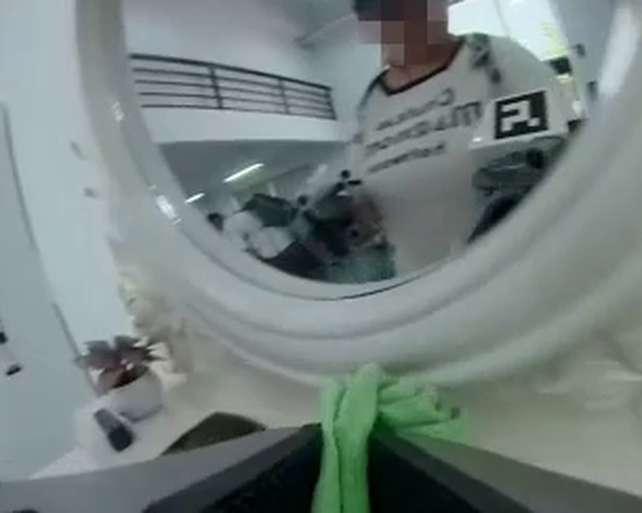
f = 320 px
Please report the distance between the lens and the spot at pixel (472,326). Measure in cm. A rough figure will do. 11 cm
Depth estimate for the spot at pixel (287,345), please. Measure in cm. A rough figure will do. 19 cm
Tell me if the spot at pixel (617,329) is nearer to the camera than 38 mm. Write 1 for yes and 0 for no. 0
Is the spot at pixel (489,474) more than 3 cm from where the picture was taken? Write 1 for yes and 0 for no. 1
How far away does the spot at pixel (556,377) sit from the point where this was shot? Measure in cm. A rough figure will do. 11 cm
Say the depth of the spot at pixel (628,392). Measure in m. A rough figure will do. 0.09 m
